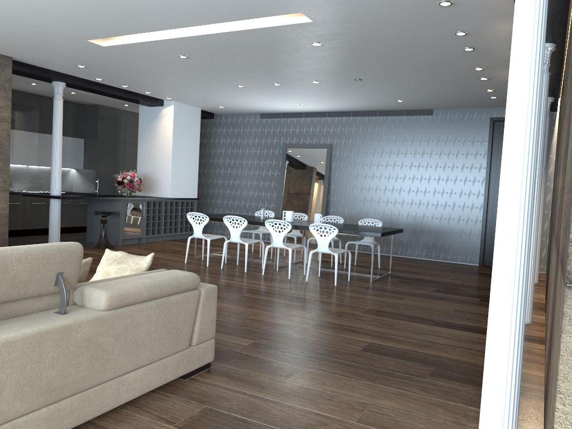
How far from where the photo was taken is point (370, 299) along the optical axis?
596 cm

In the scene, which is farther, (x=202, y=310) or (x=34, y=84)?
(x=34, y=84)

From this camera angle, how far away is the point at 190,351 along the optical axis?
3226mm

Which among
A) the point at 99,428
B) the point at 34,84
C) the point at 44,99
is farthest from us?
the point at 44,99

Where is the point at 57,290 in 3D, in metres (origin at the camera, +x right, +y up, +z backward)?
(-1.18, -0.39, -2.56)

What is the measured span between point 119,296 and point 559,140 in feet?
16.1

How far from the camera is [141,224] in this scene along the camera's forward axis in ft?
32.8

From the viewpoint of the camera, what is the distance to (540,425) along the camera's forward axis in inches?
113

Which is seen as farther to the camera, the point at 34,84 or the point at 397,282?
the point at 34,84

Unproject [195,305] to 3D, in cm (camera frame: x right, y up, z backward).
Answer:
(-59, -60, -324)

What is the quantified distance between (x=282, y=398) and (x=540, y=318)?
3.76m

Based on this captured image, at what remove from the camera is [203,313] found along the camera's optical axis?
3322 mm

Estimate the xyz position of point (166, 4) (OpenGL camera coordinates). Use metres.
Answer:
(-1.15, 2.03, -4.79)

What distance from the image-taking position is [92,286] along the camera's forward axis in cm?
269

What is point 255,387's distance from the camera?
318 cm

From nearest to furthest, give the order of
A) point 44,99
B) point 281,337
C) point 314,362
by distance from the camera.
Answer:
point 314,362 < point 281,337 < point 44,99

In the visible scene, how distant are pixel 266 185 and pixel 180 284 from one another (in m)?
8.60

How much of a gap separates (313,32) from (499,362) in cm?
403

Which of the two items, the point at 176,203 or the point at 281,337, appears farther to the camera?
the point at 176,203

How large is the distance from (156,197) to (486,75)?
6.76 metres

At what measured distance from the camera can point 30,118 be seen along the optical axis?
1053cm

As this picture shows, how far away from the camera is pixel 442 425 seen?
9.14 ft

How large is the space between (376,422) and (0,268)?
6.87 ft
